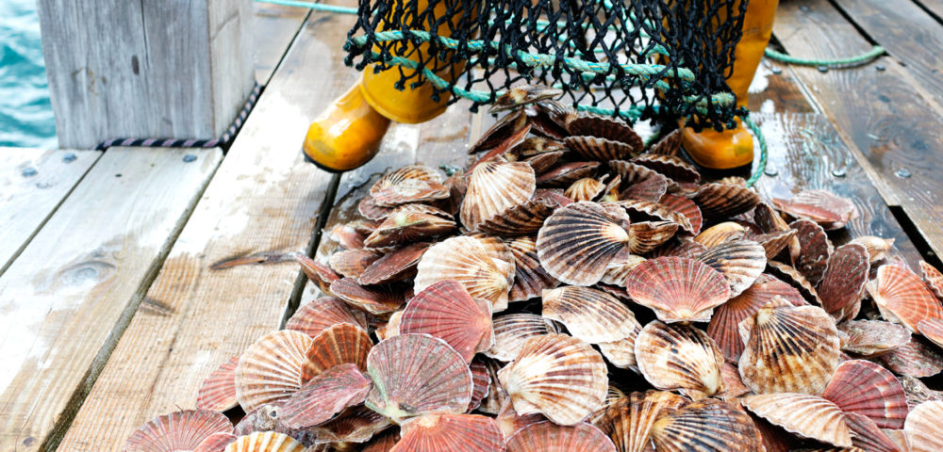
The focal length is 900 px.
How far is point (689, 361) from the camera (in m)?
0.98
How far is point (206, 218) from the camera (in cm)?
132.0
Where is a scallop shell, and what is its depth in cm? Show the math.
Location: (802, 416)
Edge pixels: (744, 397), (850, 431)
Apparent span = √((850 − 744)² + (431 − 397)²) = 111 px
Physical span ≈ 11.5 cm
Distance = focal length × physical span / apparent span = 900 × 11.5 / 111 = 93.2 cm
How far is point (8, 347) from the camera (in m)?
1.09
